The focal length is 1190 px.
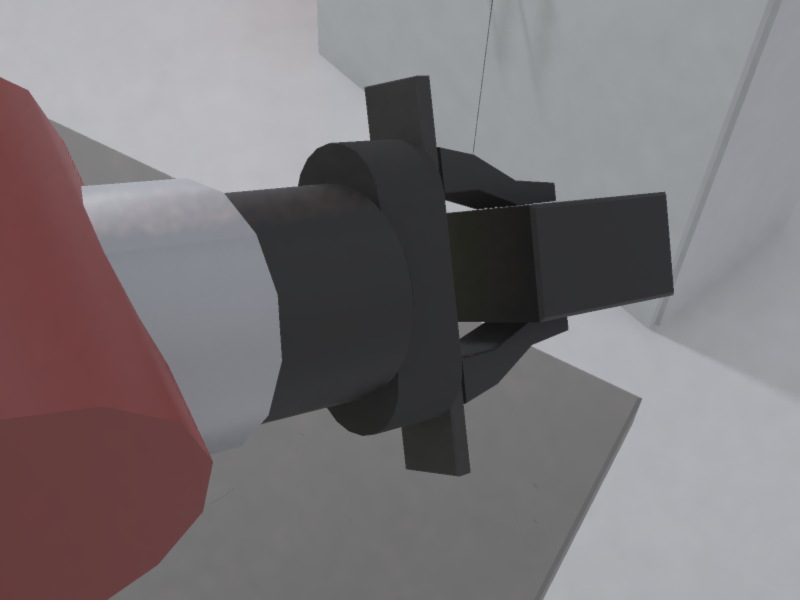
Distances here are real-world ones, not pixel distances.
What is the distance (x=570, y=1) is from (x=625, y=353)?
1.634 ft

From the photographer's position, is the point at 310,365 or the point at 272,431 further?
the point at 272,431

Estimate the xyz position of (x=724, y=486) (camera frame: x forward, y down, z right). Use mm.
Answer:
(1538, 240, 418)

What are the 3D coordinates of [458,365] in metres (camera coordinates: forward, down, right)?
(0.349, 0.019, 0.017)

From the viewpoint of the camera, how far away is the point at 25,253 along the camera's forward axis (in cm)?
23.5

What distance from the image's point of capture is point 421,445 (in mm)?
368

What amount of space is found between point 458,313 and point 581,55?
3.718 feet

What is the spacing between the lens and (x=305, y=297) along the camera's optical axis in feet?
0.969

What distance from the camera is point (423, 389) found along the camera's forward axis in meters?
0.341

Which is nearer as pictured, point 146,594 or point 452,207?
point 146,594

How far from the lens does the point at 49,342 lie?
22.2cm

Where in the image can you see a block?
[560,257]

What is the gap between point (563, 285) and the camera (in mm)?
373

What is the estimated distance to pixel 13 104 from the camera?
27.3cm

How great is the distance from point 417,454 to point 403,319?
0.220 feet

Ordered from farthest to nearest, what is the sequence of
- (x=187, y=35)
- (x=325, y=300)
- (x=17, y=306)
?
(x=187, y=35) → (x=325, y=300) → (x=17, y=306)

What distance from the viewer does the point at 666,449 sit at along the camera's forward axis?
1566 mm

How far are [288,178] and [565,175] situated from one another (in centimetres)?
43.7
